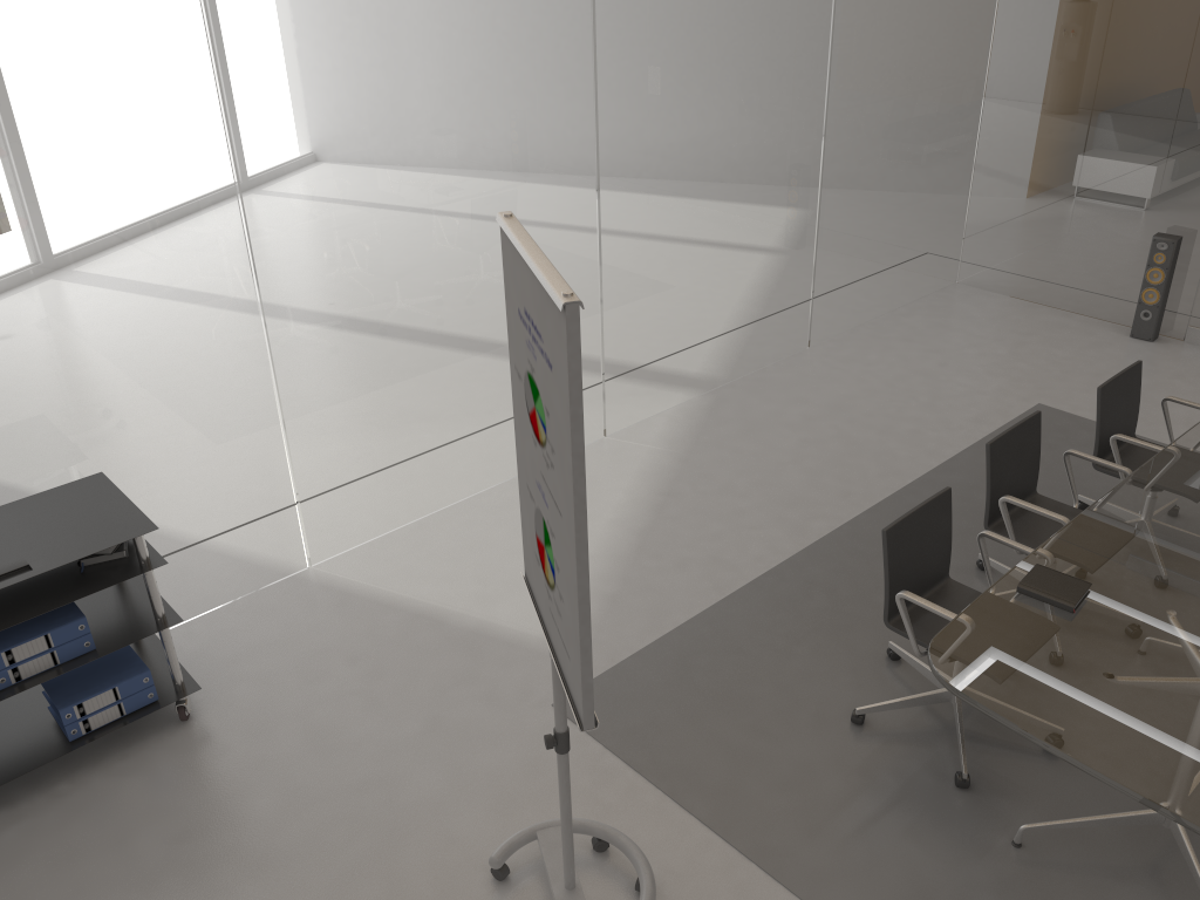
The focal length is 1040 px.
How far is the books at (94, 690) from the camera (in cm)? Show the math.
Endpoints: (50, 708), (146, 665)
Real span ≈ 38.9 cm
Apparent span = sqrt((146 - 50)^2 + (708 - 665)^2) = 105 px
Distance from the camera = focal length * real span / apparent span = 1040 * 38.9 / 105 = 385.3 cm
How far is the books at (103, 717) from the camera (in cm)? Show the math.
Endpoints: (65, 734), (157, 693)
Real span ≈ 37.4 cm
Apparent span = sqrt((157 - 65)^2 + (734 - 693)^2) = 101 px
Distance from the camera = focal length * real span / apparent span = 1040 * 37.4 / 101 = 385.1 cm
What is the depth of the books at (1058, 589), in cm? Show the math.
Endpoints: (1025, 576), (1084, 600)
Real span ≈ 20.8 cm
Apparent span = sqrt((1084 - 1025)^2 + (600 - 576)^2) = 64 px
Distance from the camera = focal length * real span / apparent span = 1040 * 20.8 / 64 = 338.0 cm
